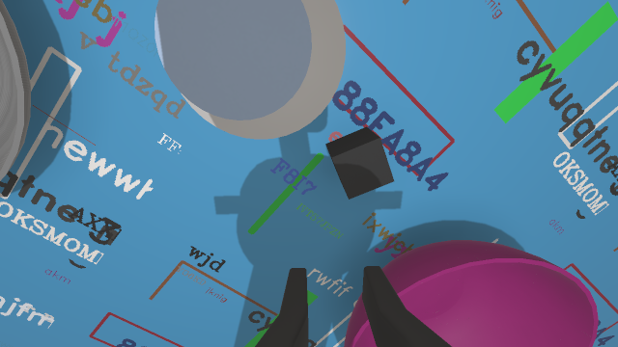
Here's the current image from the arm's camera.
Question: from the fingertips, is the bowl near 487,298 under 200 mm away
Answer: no

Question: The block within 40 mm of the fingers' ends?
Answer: no

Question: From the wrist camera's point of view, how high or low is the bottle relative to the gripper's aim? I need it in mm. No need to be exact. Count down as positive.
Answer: -64

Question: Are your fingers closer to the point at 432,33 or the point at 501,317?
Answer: point at 432,33

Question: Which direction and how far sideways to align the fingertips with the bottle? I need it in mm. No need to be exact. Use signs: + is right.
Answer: -20

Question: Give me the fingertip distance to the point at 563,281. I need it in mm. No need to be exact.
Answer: 200

